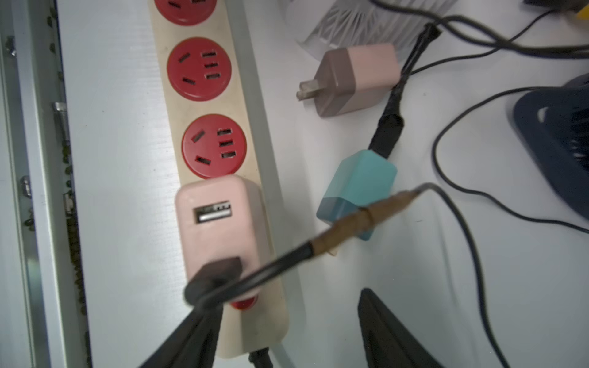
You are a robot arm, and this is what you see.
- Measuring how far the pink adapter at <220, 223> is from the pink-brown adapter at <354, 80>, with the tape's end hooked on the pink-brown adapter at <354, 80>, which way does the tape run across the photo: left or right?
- left
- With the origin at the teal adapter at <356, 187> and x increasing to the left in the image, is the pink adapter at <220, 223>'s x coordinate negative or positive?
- positive
